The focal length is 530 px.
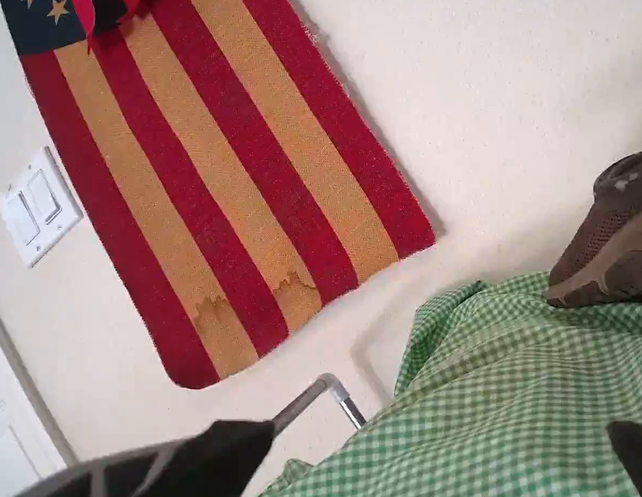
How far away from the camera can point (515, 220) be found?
1.678 feet

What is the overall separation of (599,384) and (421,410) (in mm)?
91

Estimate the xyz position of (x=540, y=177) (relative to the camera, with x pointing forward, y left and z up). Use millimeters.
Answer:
(502, -217, 76)

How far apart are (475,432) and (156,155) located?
540mm

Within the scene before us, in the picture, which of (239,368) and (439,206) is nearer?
(439,206)

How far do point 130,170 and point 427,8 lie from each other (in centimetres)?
39.0

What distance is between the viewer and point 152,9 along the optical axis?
2.143ft

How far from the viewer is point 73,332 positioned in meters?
0.711

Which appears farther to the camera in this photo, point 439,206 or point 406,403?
point 439,206

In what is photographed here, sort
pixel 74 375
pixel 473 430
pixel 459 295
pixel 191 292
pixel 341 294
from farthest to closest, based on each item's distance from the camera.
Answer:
pixel 74 375 > pixel 191 292 > pixel 341 294 > pixel 459 295 > pixel 473 430

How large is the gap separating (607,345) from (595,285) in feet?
0.132

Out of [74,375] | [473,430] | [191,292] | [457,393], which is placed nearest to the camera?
[473,430]

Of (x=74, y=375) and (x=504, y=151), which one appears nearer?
(x=504, y=151)

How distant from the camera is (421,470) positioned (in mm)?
220

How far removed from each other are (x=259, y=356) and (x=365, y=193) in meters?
0.217

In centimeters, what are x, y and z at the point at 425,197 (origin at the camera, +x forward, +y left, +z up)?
(54.6, -10.6, 5.6)

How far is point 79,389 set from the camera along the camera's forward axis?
2.331 ft

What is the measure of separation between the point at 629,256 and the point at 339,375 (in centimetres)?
40.0

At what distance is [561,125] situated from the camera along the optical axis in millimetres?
495

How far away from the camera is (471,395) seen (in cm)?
25.7

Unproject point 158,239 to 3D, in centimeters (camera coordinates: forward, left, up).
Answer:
(64.8, 19.1, 1.2)

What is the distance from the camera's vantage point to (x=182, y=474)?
0.090 m

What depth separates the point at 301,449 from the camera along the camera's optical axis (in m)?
0.588
